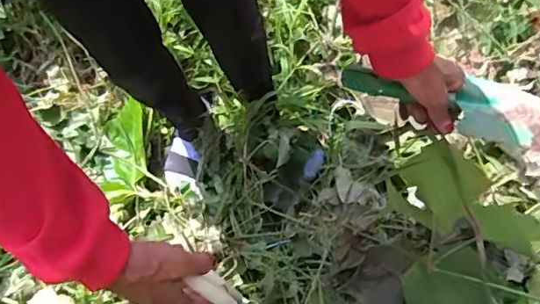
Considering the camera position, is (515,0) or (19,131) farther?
(515,0)

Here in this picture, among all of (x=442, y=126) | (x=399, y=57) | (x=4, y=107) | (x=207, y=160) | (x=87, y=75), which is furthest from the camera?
(x=87, y=75)

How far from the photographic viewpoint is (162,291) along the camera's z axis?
1.375 ft

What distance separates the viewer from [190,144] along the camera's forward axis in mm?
996

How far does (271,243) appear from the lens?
84.5 centimetres

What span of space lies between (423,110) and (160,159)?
65.8 cm

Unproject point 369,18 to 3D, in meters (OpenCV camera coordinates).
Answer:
(0.086, -0.116, 0.424)

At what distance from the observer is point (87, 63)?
3.593 ft

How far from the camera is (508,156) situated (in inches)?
30.67

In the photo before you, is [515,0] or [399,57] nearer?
[399,57]

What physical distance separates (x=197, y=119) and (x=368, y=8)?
1.958 ft

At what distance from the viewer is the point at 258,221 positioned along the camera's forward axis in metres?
0.858

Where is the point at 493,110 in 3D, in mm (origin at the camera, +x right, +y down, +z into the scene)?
(224, -42, 496)

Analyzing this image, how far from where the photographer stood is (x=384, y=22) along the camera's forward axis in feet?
1.372

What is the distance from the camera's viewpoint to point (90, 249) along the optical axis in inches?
15.02

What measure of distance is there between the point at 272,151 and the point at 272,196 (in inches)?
3.12

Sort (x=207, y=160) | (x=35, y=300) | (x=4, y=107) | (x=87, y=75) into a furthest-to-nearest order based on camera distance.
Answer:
1. (x=87, y=75)
2. (x=207, y=160)
3. (x=35, y=300)
4. (x=4, y=107)

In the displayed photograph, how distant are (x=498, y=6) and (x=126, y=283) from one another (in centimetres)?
90.8

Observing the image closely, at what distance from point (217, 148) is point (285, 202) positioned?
0.521ft

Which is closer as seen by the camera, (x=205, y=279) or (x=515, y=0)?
(x=205, y=279)

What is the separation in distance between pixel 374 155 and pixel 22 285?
2.072 feet

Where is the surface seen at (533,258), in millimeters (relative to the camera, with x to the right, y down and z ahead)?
(313, 126, 604)

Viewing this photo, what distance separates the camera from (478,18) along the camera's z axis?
100.5 cm
